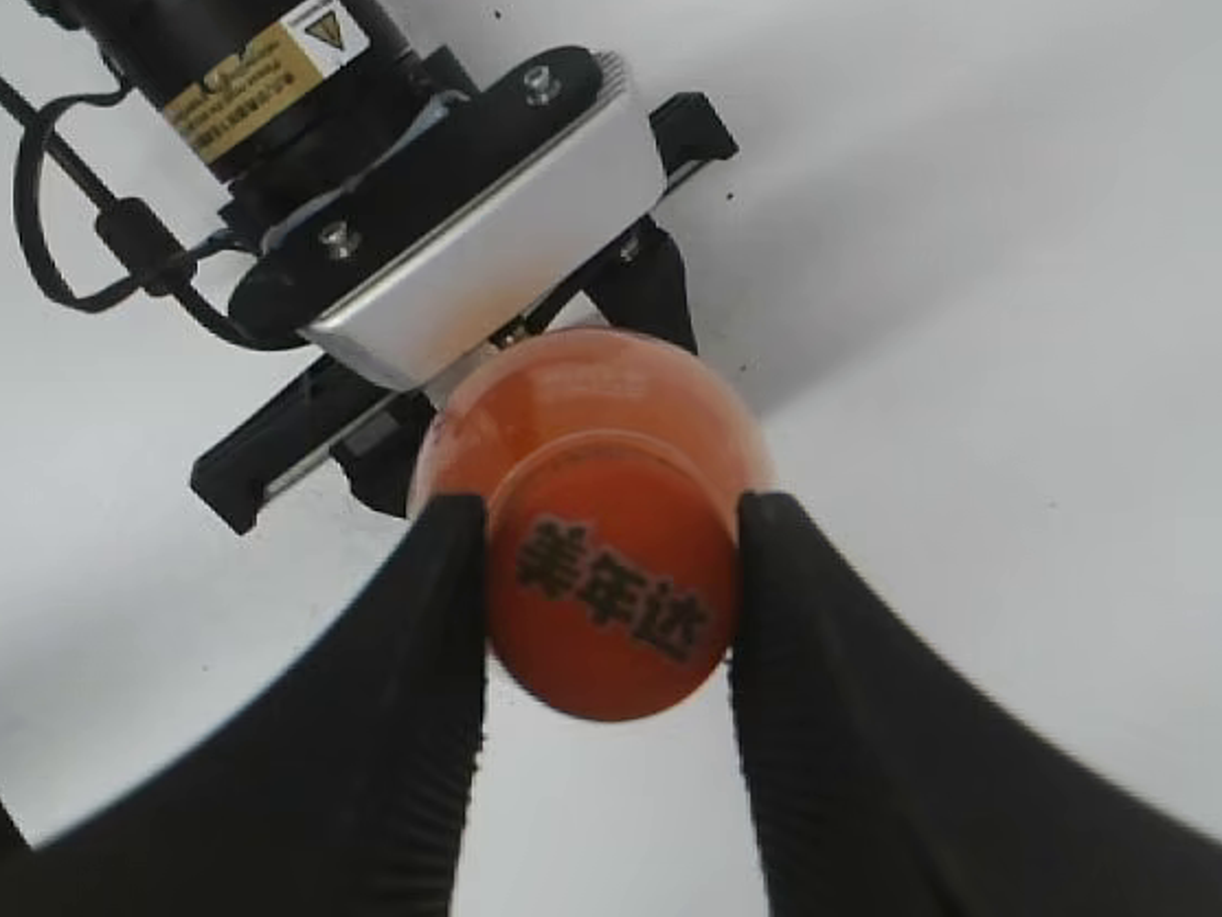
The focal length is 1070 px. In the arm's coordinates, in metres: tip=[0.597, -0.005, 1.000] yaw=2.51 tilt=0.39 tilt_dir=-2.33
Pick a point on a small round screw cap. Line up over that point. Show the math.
Small round screw cap: pixel (611, 606)
Going straight down, the gripper lands at: (615, 577)
Gap right in the picture ~ -0.001 m
Gap up in the picture ~ -0.001 m
Picture right, in the arm's axes = (cos(yaw), sin(yaw)) = (cos(2.51), sin(2.51)) = (-0.807, 0.590)
Picture up, in the arm's axes = (-sin(yaw), cos(yaw)) = (-0.590, -0.807)
Move = gap right * picture right + gap up * picture up = -0.001 * (-0.807, 0.590) + (-0.001) * (-0.590, -0.807) = (0.001, 0.000) m
New position = tip + move = (0.597, -0.005) + (0.001, 0.000) = (0.598, -0.005) m
Distance to move = sqrt(0.001**2 + 0.000**2) = 0.001 m
Lined up to begin with (within 0.02 m)? 0.001 < 0.02, so yes
